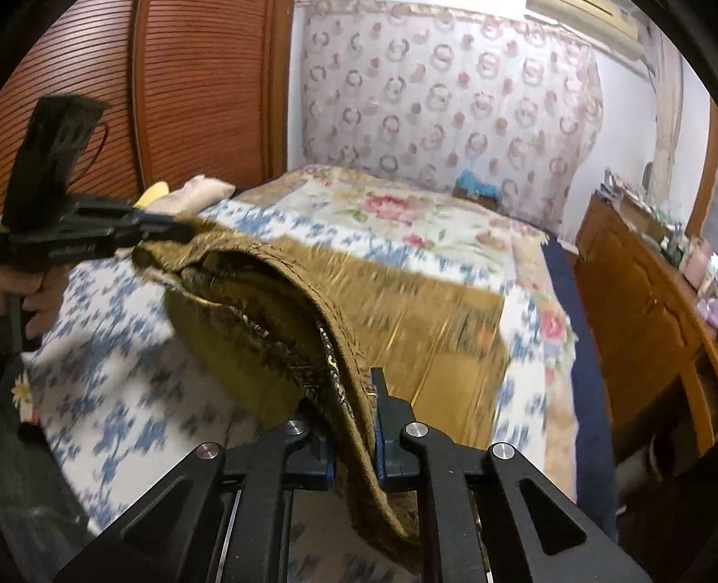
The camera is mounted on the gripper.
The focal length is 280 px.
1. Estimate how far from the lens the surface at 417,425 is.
77 mm.
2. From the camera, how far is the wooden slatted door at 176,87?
663 mm.
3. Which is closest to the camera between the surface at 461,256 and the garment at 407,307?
The garment at 407,307.
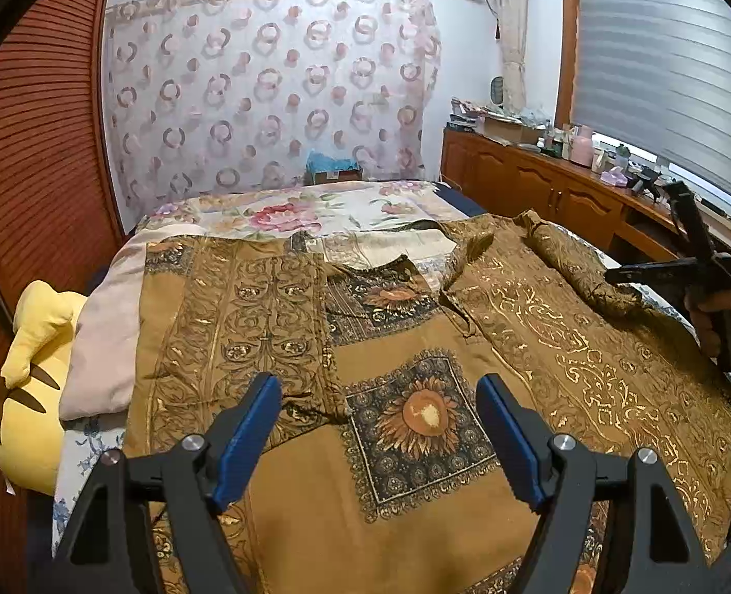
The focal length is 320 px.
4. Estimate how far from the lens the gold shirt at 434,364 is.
218 mm.
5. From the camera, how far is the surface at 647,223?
942 mm.
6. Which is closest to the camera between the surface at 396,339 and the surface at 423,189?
The surface at 396,339.
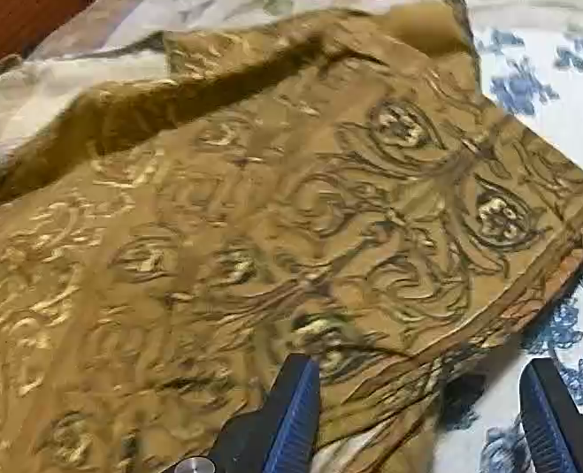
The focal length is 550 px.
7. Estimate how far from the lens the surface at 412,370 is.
136 mm.
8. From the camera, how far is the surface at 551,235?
154 mm.
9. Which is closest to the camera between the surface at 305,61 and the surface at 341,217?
The surface at 341,217.
